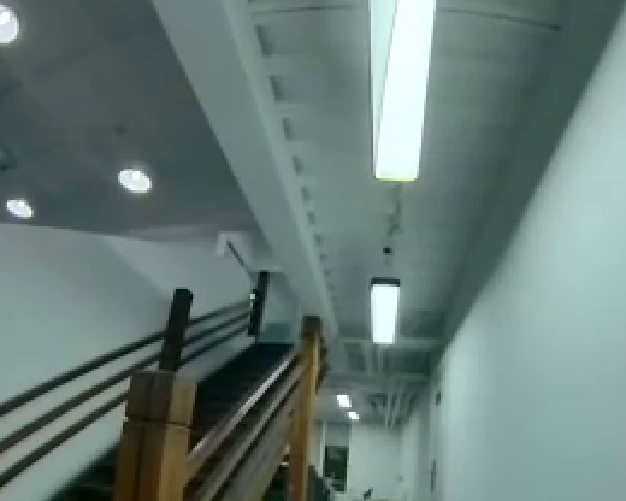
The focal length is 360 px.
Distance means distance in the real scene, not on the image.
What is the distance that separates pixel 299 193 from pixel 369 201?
425 mm

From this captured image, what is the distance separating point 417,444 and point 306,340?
1.863 m

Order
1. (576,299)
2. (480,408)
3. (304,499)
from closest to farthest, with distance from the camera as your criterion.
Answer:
(576,299) → (480,408) → (304,499)

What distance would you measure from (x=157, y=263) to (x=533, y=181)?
3133 millimetres

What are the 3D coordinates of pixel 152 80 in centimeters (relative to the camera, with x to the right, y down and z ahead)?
(-93.2, -103.7, 218.0)

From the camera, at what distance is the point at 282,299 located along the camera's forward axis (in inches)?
193.68

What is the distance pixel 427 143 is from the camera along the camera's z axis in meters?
1.874

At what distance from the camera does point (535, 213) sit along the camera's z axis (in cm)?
138.8

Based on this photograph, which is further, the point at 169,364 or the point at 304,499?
the point at 169,364

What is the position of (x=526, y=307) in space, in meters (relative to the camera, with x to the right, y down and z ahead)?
(0.898, 0.191, 1.382)

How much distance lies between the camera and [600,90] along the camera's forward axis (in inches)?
35.96

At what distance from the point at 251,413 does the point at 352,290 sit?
64.65 inches

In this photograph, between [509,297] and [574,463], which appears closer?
[574,463]

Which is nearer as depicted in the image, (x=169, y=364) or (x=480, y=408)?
(x=480, y=408)

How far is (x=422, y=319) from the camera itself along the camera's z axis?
3.611 m

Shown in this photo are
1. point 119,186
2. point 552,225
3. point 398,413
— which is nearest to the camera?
point 552,225

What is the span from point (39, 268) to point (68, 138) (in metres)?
0.973

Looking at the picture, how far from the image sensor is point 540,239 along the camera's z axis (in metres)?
1.316

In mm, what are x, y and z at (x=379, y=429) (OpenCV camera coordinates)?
(821, 2229, 4122)

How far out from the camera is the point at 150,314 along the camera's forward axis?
3.254 metres

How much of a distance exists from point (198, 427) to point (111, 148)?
2.369 metres

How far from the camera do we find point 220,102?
61.25 inches

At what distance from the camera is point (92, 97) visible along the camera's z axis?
2.270 m
